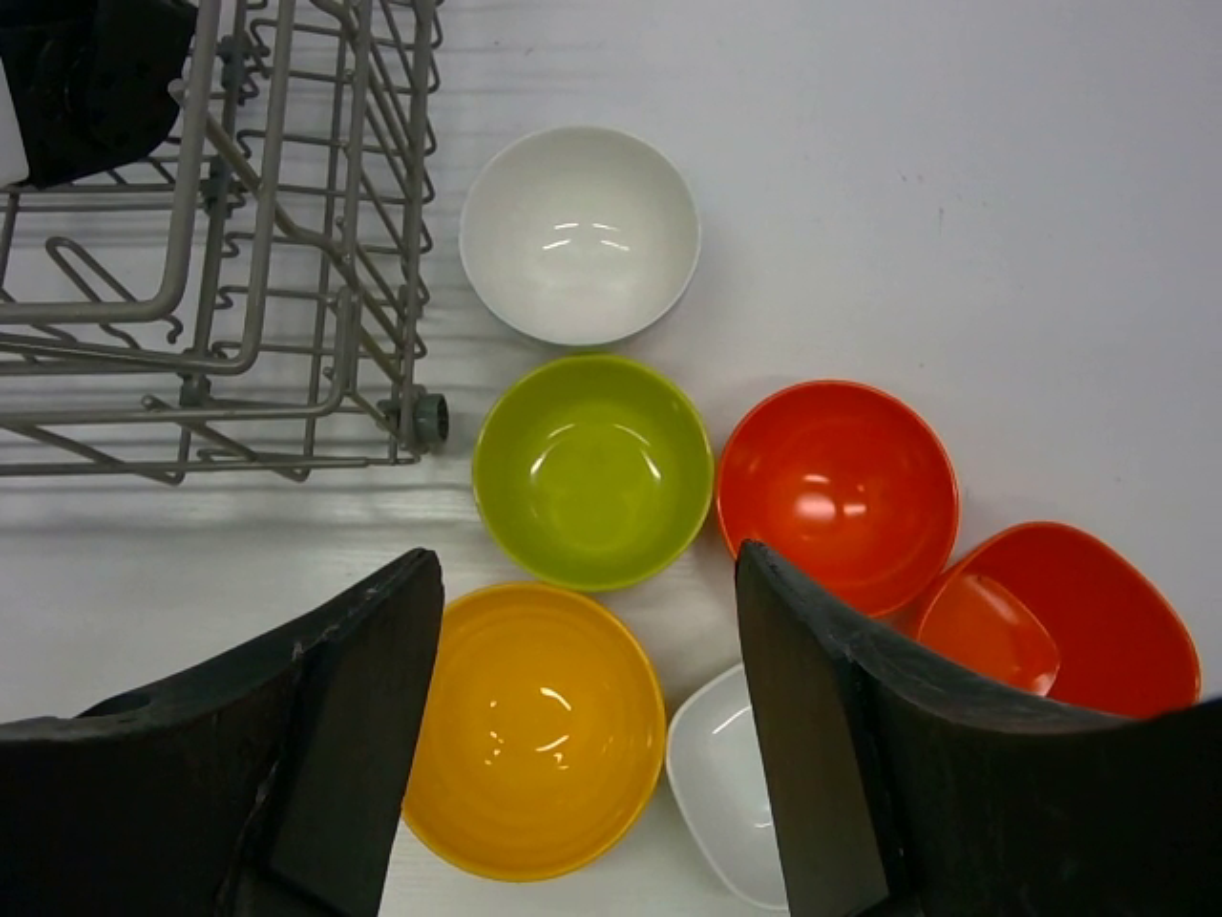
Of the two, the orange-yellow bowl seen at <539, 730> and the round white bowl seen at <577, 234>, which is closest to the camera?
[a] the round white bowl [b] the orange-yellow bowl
b
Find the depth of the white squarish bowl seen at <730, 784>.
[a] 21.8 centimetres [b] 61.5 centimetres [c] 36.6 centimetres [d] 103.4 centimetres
c
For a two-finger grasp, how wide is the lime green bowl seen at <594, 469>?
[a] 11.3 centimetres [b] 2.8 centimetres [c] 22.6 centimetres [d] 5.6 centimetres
a
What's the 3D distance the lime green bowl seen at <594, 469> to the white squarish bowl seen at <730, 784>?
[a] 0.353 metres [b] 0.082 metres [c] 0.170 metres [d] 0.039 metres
c
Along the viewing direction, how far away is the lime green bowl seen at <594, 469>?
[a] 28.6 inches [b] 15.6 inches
b
